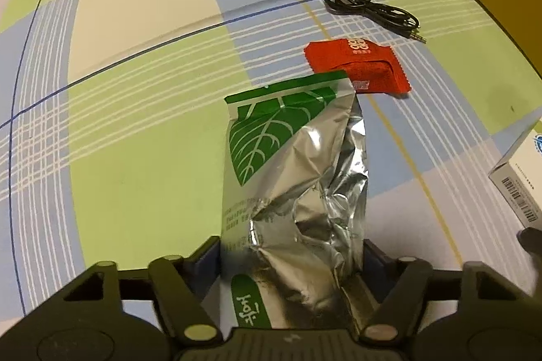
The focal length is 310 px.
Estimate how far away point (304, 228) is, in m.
0.122
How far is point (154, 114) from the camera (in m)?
0.199
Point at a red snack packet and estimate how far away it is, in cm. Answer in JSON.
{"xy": [371, 66], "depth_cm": 19.0}
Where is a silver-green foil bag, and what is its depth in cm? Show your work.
Pixel: (295, 173)
Opposite edges: (223, 203), (365, 201)
Span in the image = √((365 - 223)² + (203 - 201)²) = 142 px
Physical span ≈ 6.3 cm
Distance from the camera = focal length × physical span / span in the image = 310 × 6.3 / 142 = 13.8 cm
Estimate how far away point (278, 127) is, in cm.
14.1
